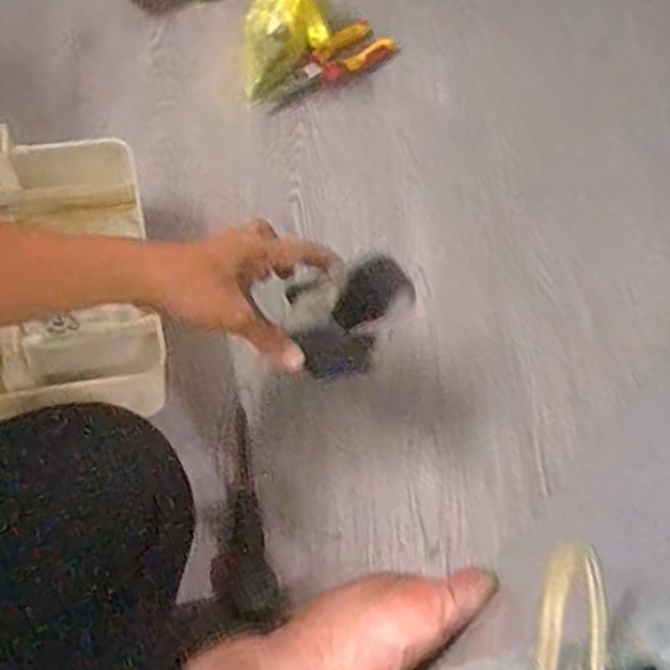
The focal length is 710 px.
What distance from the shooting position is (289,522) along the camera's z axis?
1.873 feet

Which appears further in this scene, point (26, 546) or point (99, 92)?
point (99, 92)

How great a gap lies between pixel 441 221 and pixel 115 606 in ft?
1.793

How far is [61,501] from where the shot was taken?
0.451 m

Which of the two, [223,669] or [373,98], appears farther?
[373,98]

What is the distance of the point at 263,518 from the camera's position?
563 millimetres

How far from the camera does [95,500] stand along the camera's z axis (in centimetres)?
45.8

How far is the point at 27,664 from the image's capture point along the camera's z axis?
0.422m

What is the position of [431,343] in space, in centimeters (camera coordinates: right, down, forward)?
(8.8, 0.8, 69.8)

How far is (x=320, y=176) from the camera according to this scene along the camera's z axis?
0.778 metres

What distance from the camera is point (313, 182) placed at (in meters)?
0.771

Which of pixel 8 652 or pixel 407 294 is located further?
pixel 407 294

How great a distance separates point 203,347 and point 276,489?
130mm

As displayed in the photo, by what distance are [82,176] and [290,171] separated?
0.242m

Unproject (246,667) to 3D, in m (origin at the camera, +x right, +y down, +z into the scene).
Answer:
(-0.058, 0.212, 0.450)

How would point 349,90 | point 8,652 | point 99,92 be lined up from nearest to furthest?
1. point 8,652
2. point 99,92
3. point 349,90

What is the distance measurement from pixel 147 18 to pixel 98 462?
592mm

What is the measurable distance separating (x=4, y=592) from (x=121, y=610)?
2.94 inches

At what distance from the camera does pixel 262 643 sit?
466 mm

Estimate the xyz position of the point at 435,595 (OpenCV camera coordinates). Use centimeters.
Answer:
(6.5, 17.6, 49.2)

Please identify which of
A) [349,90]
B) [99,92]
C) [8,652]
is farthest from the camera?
[349,90]

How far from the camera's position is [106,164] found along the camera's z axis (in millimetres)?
597

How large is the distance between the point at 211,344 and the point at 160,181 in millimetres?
239
